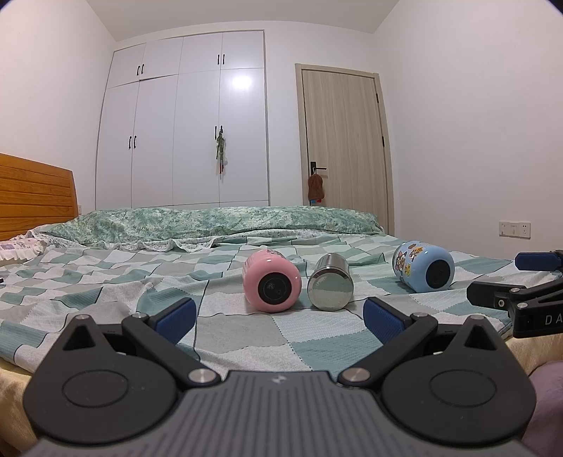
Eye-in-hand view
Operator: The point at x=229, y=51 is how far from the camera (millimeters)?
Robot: Around 2190 mm.
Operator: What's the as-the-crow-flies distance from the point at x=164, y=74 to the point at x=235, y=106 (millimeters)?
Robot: Around 881 mm.
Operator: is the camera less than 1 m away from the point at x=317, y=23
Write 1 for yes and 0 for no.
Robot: 0
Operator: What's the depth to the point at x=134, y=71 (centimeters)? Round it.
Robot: Around 208 cm.
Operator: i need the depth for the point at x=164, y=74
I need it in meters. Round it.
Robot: Around 2.13 m.
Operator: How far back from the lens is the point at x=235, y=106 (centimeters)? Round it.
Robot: Around 225 cm.
